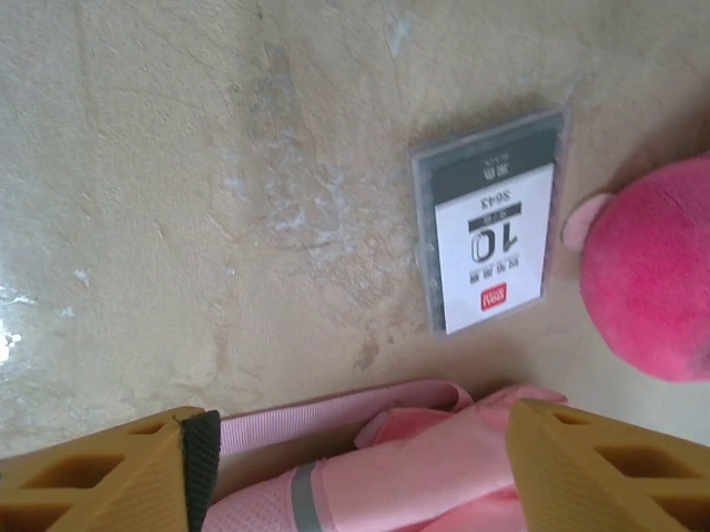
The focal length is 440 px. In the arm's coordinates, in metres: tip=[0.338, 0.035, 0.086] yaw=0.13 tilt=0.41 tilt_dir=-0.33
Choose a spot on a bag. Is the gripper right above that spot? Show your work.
Bag: at (427, 470)
Where the gripper would land: (284, 252)
Offset right in the image ≈ 0.040 m
Offset up in the image ≈ -0.090 m
Image right, in the arm's axes = (cos(yaw), sin(yaw)) = (cos(0.13), sin(0.13)) = (0.992, 0.130)
Image up, in the arm's axes = (-sin(yaw), cos(yaw)) = (-0.130, 0.992)
Move = offset right * image right + offset up * image up = 0.040 * (0.992, 0.130) + (-0.090) * (-0.130, 0.992) = (0.051, -0.084) m
Target = tip + move = (0.338, 0.035) + (0.051, -0.084) = (0.389, -0.049) m
Distance to move = sqrt(0.051^2 + (-0.084)^2) = 0.098 m
Lined up (within 0.02 m)? 0.098 >= 0.02, so no
